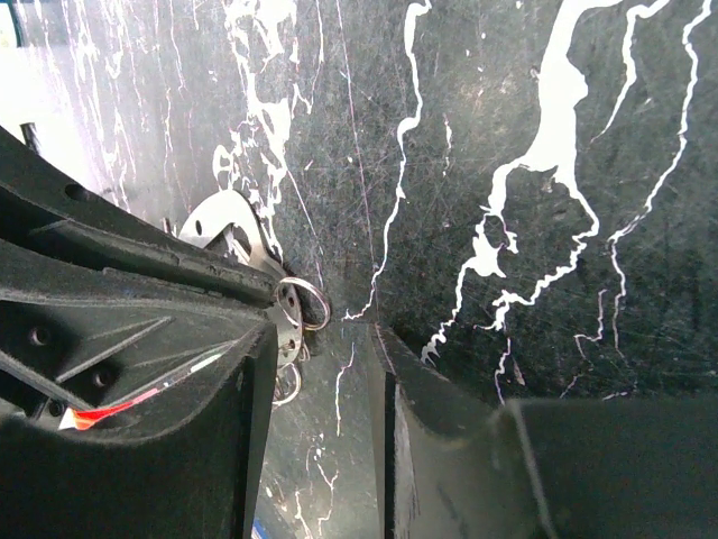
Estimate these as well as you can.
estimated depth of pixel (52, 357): 17 centimetres.
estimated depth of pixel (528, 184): 10 centimetres.
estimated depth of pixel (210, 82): 19 centimetres.
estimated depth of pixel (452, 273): 12 centimetres.
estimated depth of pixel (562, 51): 8 centimetres.
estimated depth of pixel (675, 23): 7 centimetres.
